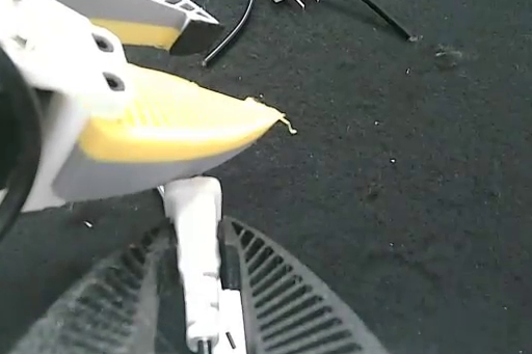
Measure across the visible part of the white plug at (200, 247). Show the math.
Physical size ≈ 3.8 cm
Opposite edges: (189, 178), (216, 339)
Apparent size = √((216 − 189)² + (339 − 178)²) = 163 px
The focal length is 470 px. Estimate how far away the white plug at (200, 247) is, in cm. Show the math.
Depth = focal length × physical size ÷ apparent size = 470 × 3.8 ÷ 163 = 11.0 cm
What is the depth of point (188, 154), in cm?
10.6
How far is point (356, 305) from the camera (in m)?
0.203
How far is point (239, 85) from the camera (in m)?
0.243
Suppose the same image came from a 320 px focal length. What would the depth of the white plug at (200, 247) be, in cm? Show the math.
Depth = focal length × physical size ÷ apparent size = 320 × 3.8 ÷ 163 = 7.5 cm
